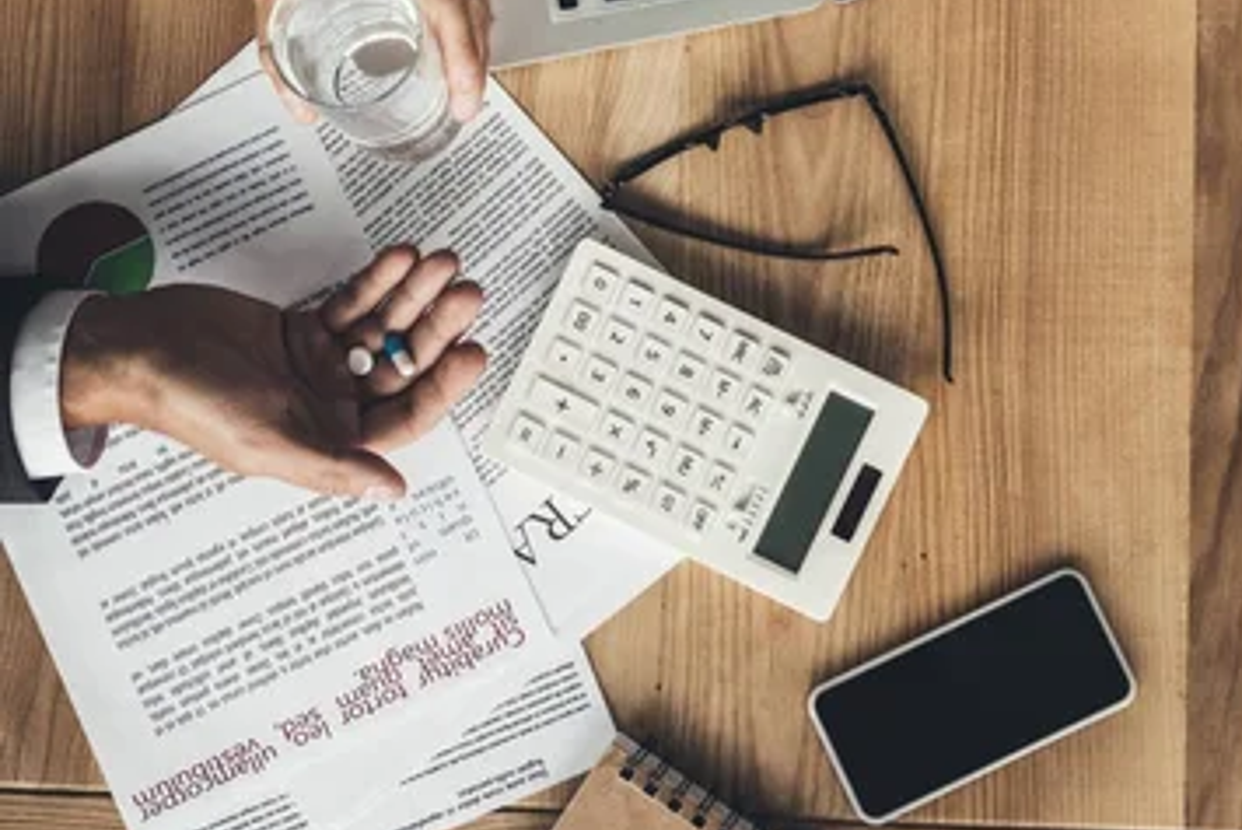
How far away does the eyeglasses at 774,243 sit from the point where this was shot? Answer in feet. 4.4 ft.
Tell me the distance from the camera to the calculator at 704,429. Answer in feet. 4.3 ft.
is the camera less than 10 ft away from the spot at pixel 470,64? Yep.
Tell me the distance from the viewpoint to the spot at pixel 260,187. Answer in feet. 4.4 ft.
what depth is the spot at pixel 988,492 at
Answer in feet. 4.3 ft.
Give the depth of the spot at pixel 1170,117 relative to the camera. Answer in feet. 4.3 ft.
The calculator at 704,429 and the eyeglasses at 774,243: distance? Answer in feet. 0.3 ft.
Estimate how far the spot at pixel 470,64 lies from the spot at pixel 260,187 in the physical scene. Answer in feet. 0.4 ft.
